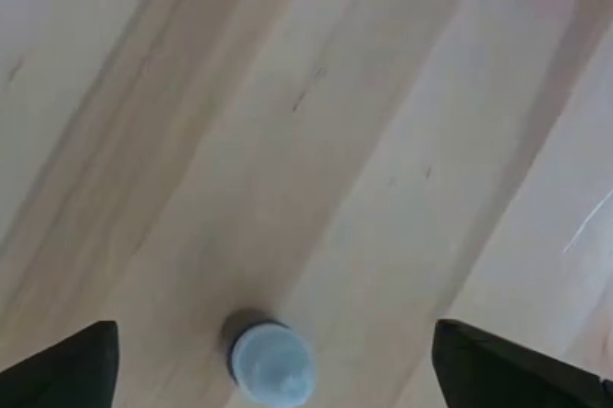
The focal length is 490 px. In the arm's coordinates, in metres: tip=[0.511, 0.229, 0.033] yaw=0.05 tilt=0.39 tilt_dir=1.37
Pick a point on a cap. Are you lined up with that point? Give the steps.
Cap: at (273, 365)
Spot straight below the gripper: (289, 348)
Offset right in the image ~ -0.005 m
Offset up in the image ~ -0.003 m
Image right, in the arm's axes = (cos(yaw), sin(yaw)) = (cos(0.05), sin(0.05)) = (0.999, 0.050)
Image up, in the arm's axes = (-sin(yaw), cos(yaw)) = (-0.050, 0.999)
Move = offset right * image right + offset up * image up = -0.005 * (0.999, 0.050) + (-0.003) * (-0.050, 0.999) = (-0.005, -0.003) m
Target = tip + move = (0.511, 0.229) + (-0.005, -0.003) = (0.506, 0.226) m
Length of the move = sqrt((-0.005)**2 + (-0.003)**2) = 0.006 m
Lined up (within 0.02 m)? 0.006 < 0.02, so yes
